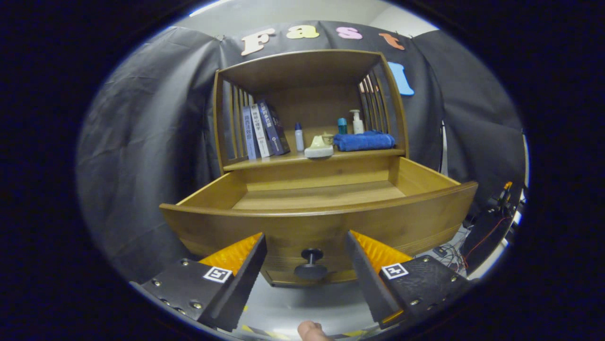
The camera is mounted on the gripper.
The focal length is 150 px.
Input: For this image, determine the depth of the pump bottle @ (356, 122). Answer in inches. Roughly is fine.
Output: 24 inches
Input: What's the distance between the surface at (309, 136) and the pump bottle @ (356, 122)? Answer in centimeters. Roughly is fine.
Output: 23 centimeters
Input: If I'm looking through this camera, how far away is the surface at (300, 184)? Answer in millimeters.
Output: 504 millimeters
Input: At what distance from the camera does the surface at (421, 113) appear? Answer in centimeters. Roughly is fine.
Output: 70 centimeters
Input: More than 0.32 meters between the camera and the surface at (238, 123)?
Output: yep
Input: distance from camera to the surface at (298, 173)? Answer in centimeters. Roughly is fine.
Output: 49 centimeters
